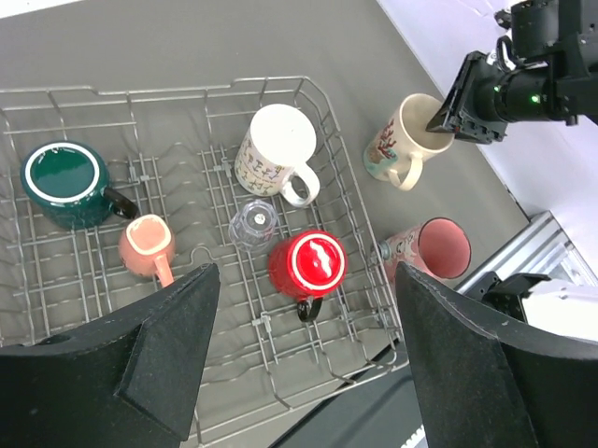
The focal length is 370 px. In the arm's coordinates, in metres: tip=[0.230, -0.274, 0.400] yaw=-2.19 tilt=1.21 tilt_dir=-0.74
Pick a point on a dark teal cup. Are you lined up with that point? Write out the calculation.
Dark teal cup: at (64, 178)
Spot straight below the gripper: (221, 323)
Offset right in the picture: about -0.189 m
Offset up in the picture: about 0.144 m
Picture right, in the arm's axes = (cos(yaw), sin(yaw)) = (cos(-2.19), sin(-2.19)) = (-0.580, -0.814)
Picture up, in the arm's axes = (-sin(yaw), cos(yaw)) = (0.814, -0.580)
Move = offset right * picture right + offset up * picture up = -0.189 * (-0.580, -0.814) + 0.144 * (0.814, -0.580) = (0.227, 0.070) m
New position = tip + move = (0.230, -0.274) + (0.227, 0.070) = (0.457, -0.204) m
Length of the move = sqrt(0.227^2 + 0.070^2) = 0.238 m
Lined up (within 0.02 m)? 0.238 >= 0.02, so no
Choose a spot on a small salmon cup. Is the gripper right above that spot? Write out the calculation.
Small salmon cup: at (146, 245)
Spot straight below the gripper: (221, 323)
Offset right in the picture: about -0.096 m
Offset up in the picture: about 0.076 m
Picture right, in the arm's axes = (cos(yaw), sin(yaw)) = (cos(-2.19), sin(-2.19)) = (-0.580, -0.814)
Picture up, in the arm's axes = (-sin(yaw), cos(yaw)) = (0.814, -0.580)
Move = offset right * picture right + offset up * picture up = -0.096 * (-0.580, -0.814) + 0.076 * (0.814, -0.580) = (0.118, 0.034) m
New position = tip + move = (0.230, -0.274) + (0.118, 0.034) = (0.348, -0.240) m
Length of the move = sqrt(0.118^2 + 0.034^2) = 0.123 m
Lined up (within 0.02 m)? 0.123 >= 0.02, so no
